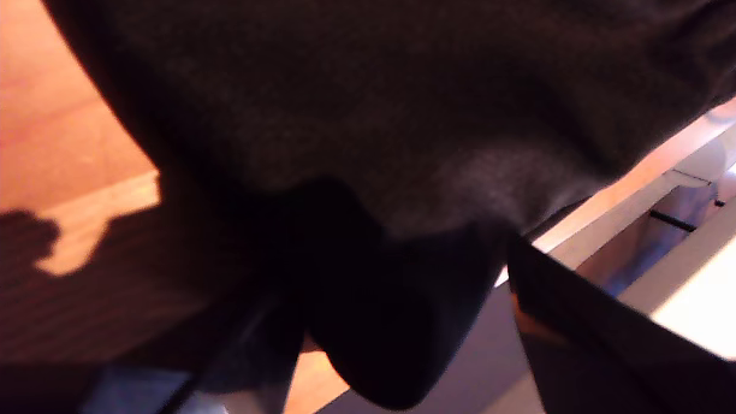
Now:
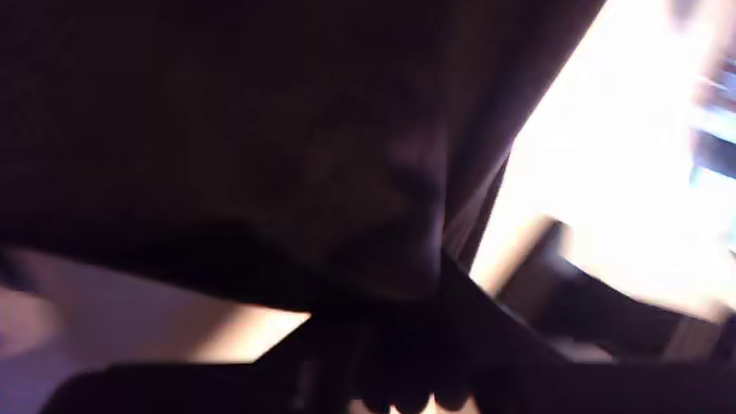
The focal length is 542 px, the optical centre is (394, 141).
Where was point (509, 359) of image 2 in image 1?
on the gripper
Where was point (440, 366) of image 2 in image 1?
on the gripper
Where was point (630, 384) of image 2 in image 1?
on the gripper
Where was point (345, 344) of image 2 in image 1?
on the gripper
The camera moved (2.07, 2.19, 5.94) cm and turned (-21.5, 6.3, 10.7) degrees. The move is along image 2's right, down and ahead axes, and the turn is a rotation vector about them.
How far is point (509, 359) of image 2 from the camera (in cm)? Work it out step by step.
In image 1: it moves with the camera, so can't triangulate
Depth ≈ 7.8 cm
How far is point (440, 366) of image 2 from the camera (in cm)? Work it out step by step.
In image 1: it moves with the camera, so can't triangulate
Depth ≈ 9.8 cm
